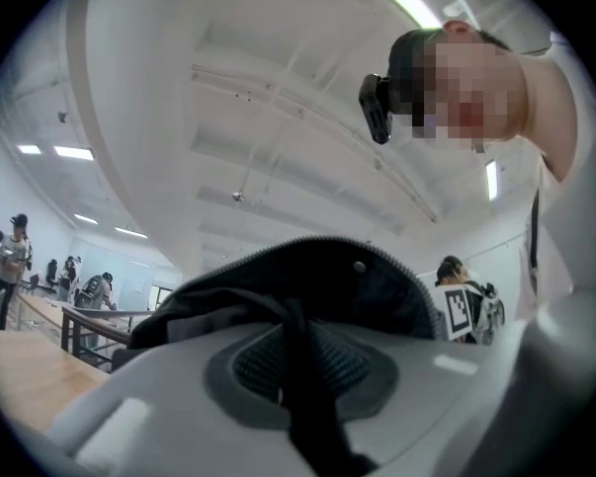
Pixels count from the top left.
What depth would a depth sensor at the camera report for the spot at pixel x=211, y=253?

Approximately 5.24 metres.

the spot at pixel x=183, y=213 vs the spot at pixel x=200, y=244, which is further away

The spot at pixel x=200, y=244.

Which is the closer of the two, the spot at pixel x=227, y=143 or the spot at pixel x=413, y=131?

The spot at pixel x=413, y=131.

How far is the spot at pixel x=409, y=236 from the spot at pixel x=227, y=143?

Approximately 5.18 metres.

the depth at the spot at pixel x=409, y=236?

Approximately 4.00 metres.

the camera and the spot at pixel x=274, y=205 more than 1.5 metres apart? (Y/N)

Y.

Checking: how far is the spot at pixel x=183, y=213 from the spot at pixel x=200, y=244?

Approximately 2.35 metres.

